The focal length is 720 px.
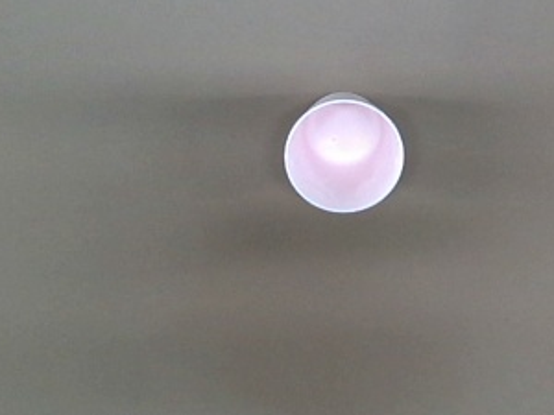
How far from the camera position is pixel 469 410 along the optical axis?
0.610m

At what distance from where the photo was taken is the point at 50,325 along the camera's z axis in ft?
1.988

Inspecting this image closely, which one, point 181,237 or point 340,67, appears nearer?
point 340,67

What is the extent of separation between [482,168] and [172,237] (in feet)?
0.807

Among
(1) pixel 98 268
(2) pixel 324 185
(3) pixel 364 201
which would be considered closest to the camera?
(3) pixel 364 201

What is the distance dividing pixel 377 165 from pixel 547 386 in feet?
0.862

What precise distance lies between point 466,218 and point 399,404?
0.176 m

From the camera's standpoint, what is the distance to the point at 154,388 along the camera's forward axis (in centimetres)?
62.0

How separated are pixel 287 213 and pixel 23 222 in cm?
19.9

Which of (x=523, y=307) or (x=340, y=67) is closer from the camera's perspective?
(x=340, y=67)

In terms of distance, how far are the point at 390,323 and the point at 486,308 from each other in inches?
3.16

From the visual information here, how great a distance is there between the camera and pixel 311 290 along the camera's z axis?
0.582 m

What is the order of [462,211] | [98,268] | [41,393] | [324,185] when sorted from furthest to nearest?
[41,393]
[98,268]
[462,211]
[324,185]

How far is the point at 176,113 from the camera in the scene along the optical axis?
54.1cm

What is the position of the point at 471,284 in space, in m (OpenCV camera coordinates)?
(0.159, 0.063, 0.571)

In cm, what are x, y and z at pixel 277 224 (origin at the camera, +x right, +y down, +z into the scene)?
(0.2, 1.2, 56.5)

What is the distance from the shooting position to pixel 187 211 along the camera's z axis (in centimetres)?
56.7

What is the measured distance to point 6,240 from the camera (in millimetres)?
584

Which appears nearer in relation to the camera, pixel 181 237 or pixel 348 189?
pixel 348 189

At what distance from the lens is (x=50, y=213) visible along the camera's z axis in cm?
57.4

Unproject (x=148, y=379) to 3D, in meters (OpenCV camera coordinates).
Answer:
(-0.102, 0.140, 0.617)

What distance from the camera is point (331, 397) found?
2.014 ft

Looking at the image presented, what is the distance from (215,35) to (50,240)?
0.204 meters
